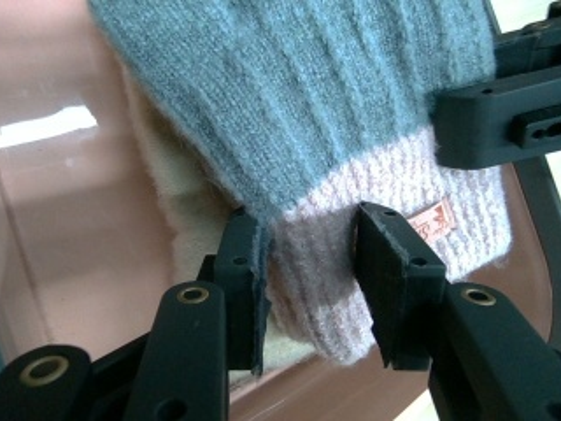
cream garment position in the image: (183,211)
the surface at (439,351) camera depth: 3 in
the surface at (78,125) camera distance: 6 in
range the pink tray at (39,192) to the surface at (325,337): 5 in
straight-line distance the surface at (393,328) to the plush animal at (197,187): Not in this picture
